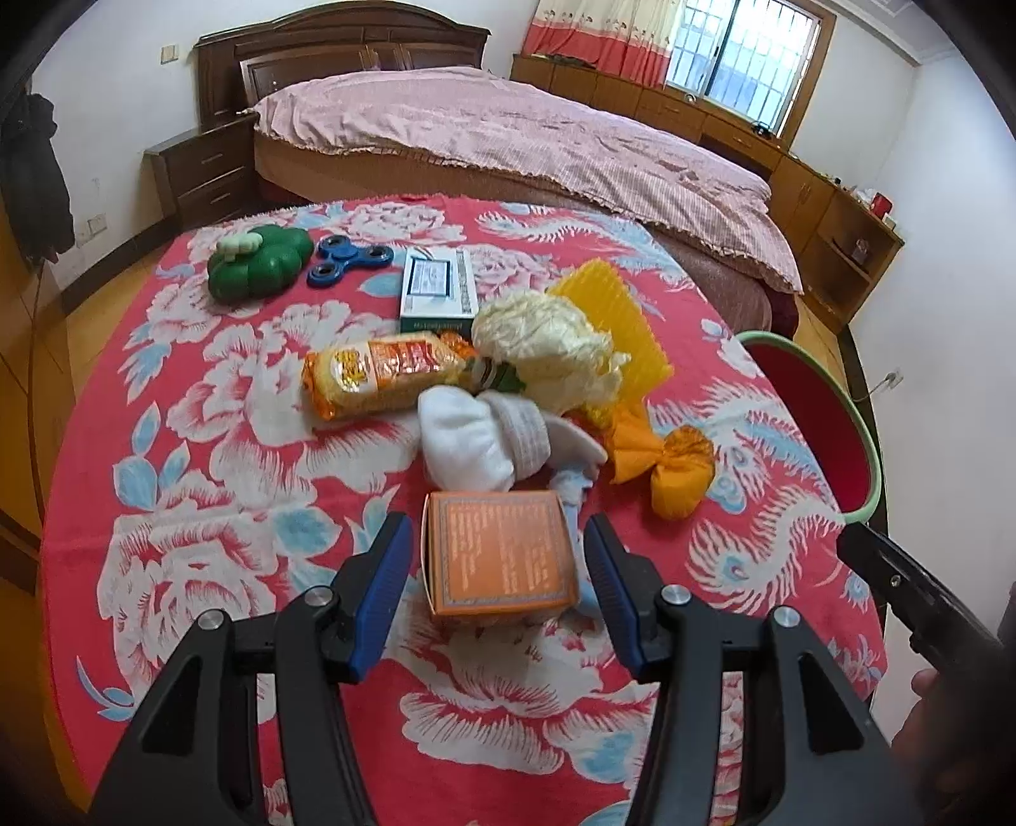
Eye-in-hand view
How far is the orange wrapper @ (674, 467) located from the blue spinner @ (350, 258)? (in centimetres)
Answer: About 27.3cm.
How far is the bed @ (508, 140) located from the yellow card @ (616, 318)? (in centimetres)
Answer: About 88.3cm.
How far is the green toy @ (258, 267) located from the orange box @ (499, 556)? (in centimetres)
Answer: About 25.9cm.
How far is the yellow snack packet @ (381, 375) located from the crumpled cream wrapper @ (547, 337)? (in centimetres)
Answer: About 8.5cm.
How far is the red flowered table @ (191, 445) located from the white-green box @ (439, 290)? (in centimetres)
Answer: About 18.2cm.
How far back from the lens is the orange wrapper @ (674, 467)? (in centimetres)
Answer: Maybe 18.8cm.
